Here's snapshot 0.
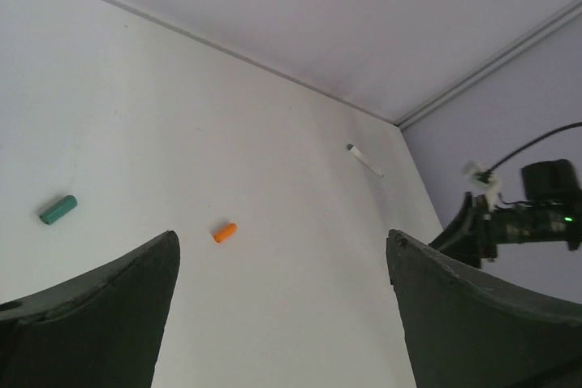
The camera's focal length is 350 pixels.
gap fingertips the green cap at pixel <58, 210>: 0.251 meters
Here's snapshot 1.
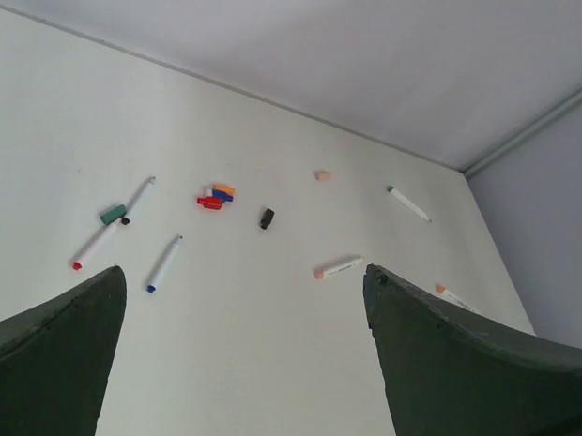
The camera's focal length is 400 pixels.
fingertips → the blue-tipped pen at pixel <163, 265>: 0.345 meters
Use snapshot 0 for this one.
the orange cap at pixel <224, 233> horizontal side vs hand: left
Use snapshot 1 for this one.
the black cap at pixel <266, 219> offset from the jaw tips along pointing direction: 0.301 meters
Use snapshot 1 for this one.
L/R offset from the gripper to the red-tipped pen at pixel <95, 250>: 0.169 meters left
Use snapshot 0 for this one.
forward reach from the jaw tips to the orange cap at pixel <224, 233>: 0.147 meters
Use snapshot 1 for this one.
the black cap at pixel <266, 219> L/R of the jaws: right
